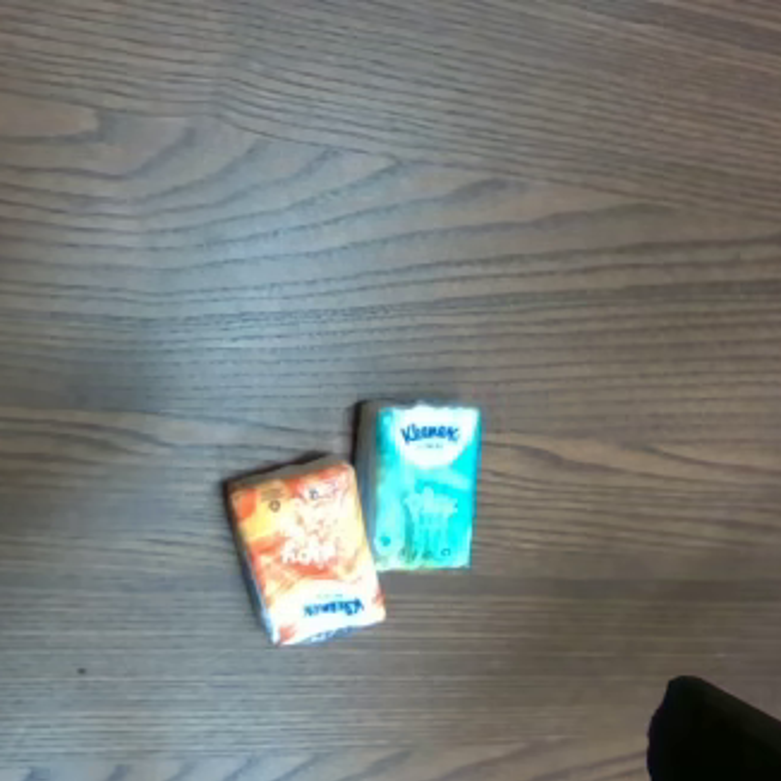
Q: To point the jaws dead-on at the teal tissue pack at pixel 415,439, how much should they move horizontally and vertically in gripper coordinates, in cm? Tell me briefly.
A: Go 5.7 centimetres right and 7.8 centimetres down.
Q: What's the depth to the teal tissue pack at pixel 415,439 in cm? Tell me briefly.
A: Maybe 33.5 centimetres.
